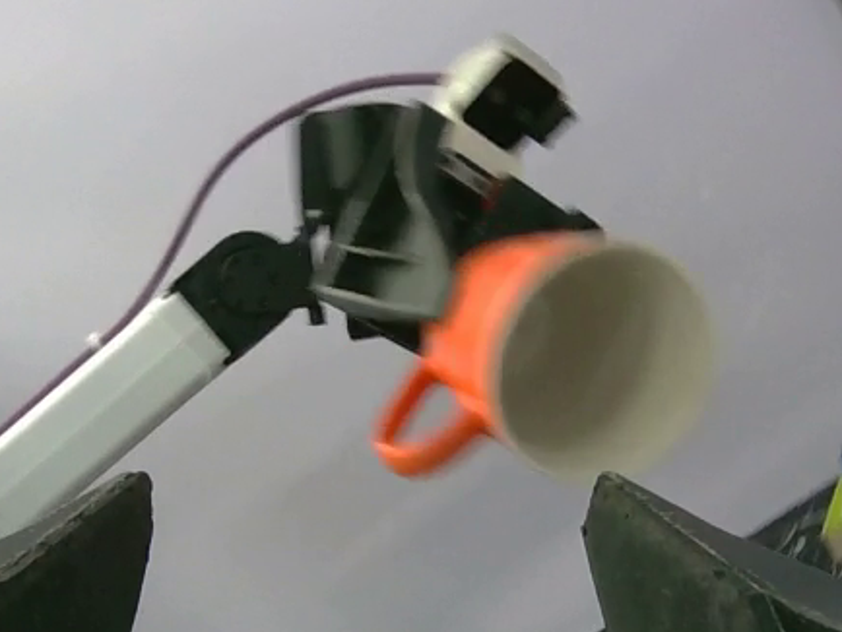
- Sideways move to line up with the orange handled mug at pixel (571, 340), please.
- Right by 7.9 centimeters.
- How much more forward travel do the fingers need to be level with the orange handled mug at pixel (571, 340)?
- ~12.1 centimeters.
